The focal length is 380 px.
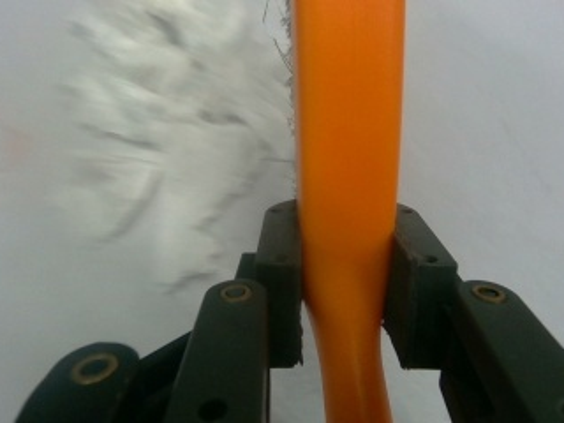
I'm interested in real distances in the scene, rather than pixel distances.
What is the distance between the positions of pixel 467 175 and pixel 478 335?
149 mm

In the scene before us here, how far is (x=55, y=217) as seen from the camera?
0.676 ft

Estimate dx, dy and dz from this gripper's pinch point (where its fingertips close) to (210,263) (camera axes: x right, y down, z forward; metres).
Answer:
(-0.050, 0.019, 0.079)

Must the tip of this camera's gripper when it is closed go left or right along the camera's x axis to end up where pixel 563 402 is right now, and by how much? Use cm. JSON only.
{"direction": "right", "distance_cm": 1.9}

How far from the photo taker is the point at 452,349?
0.240ft

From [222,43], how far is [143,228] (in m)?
0.113

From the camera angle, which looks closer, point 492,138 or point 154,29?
point 492,138

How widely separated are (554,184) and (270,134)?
5.76 inches

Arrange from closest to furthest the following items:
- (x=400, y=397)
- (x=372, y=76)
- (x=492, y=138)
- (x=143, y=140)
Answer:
(x=372, y=76) → (x=400, y=397) → (x=492, y=138) → (x=143, y=140)

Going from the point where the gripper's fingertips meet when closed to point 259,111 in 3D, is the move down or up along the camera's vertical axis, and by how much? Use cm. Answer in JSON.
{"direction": "up", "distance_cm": 6.0}

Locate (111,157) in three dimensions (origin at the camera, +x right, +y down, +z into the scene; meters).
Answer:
(-0.091, -0.029, 0.210)

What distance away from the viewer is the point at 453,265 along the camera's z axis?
73 millimetres

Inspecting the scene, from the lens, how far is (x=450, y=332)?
7.4 cm

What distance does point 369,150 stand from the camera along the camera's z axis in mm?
80

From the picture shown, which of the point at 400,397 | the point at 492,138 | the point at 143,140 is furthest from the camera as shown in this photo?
the point at 143,140

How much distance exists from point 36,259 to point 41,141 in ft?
0.214

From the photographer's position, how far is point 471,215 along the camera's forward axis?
0.184 metres

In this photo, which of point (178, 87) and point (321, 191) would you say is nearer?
point (321, 191)

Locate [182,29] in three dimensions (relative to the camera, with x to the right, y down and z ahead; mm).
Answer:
(-57, -106, 224)

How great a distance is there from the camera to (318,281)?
8.9 cm

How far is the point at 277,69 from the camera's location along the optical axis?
8.40 inches

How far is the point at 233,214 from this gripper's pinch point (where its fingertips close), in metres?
0.093

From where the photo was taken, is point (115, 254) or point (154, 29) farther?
point (154, 29)

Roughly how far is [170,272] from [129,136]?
0.259 feet

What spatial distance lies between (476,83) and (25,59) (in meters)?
0.261

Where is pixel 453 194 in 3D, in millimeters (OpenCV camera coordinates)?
(87, -8, 188)

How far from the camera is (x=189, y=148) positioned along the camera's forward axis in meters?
0.208
